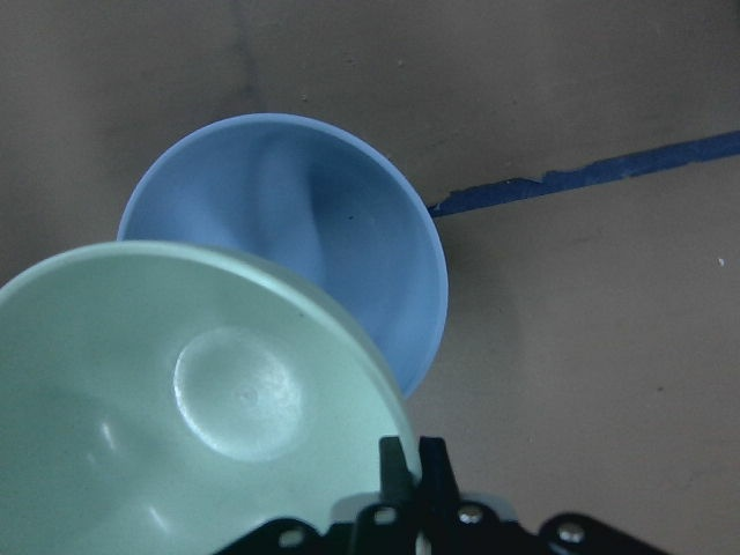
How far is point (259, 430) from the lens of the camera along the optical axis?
0.669ft

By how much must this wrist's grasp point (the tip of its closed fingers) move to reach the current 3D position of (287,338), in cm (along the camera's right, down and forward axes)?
(-4.2, -3.7, 2.8)

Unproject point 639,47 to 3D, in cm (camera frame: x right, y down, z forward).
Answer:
(10.9, -9.4, 22.1)

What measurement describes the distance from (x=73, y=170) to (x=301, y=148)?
122mm

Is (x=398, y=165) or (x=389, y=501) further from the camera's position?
(x=398, y=165)

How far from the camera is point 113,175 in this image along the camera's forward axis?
0.261 m

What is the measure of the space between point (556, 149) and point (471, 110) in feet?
0.136

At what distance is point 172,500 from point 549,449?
0.178 m

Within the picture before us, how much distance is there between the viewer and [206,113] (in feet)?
0.814

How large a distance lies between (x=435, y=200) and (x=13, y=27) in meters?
0.214

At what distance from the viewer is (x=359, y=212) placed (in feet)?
0.803

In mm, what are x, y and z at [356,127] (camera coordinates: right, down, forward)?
(-9, -66, 242)

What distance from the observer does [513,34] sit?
0.225 metres

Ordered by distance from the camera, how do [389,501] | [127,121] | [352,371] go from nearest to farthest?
[389,501], [352,371], [127,121]

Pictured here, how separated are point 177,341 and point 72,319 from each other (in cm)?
4.0

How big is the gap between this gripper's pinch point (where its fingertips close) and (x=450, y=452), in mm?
124

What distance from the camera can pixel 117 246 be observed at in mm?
144

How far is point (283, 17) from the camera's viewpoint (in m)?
0.234

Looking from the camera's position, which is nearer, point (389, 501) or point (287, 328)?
point (389, 501)

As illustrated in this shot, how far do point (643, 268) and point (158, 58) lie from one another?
0.241 meters

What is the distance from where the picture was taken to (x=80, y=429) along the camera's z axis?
17.8 cm

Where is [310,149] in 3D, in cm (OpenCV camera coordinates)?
(-2.9, -5.3, 22.9)

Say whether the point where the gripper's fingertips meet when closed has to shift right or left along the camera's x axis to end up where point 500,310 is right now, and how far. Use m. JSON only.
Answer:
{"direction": "right", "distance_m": 0.048}

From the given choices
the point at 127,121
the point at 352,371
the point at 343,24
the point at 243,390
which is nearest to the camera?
the point at 352,371

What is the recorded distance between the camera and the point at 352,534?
0.362 ft

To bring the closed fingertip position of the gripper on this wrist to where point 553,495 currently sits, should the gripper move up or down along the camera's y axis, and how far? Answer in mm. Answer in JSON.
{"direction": "down", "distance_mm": 55}

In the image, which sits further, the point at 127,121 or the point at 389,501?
the point at 127,121
